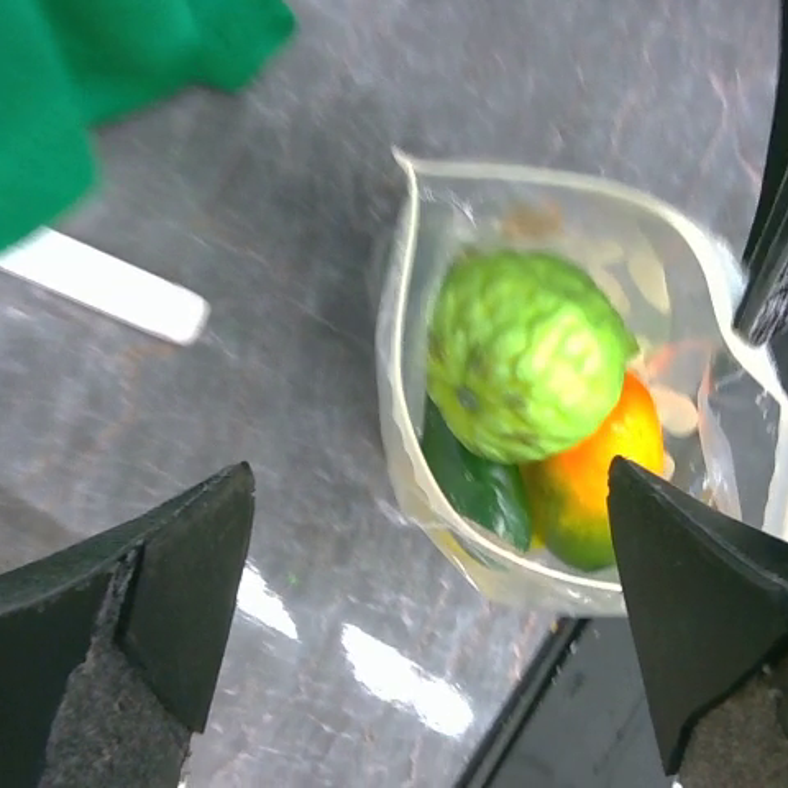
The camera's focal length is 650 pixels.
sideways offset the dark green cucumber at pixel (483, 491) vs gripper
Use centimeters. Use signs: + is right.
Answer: 2.1
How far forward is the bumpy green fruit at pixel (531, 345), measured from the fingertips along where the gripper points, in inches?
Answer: 2.4
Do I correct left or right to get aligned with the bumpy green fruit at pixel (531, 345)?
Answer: right
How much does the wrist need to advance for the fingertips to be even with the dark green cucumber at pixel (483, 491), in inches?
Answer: 2.2
